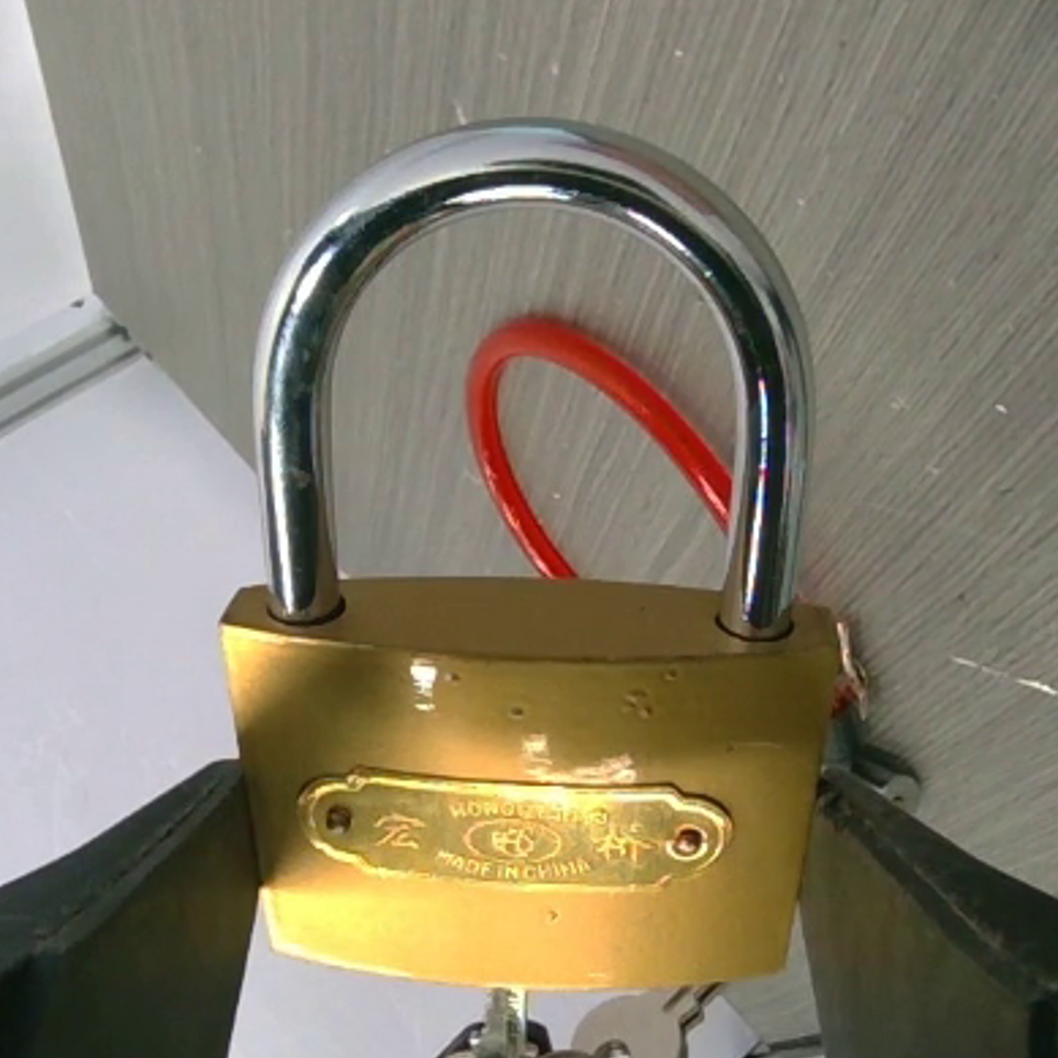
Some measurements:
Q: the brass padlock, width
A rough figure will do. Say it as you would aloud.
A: Fifty-five millimetres.
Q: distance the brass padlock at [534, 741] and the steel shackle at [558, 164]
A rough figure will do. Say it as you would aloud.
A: Fifty-seven millimetres.
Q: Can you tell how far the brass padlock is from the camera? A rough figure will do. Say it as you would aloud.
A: One hundred twenty-seven millimetres.
